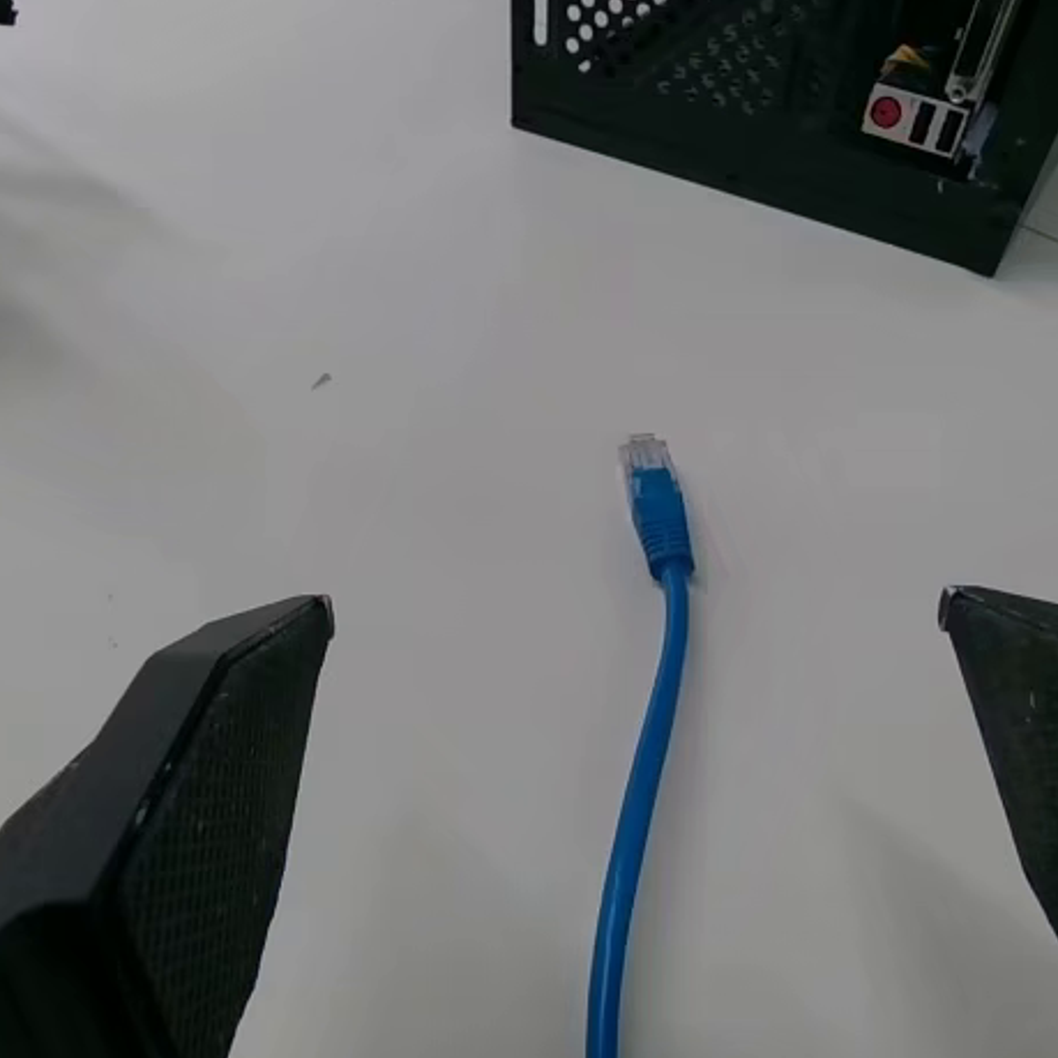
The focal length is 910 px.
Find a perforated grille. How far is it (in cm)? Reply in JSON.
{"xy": [203, 872], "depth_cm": 6.7}
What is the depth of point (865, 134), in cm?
28.7
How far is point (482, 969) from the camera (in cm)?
13.5
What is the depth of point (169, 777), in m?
0.064
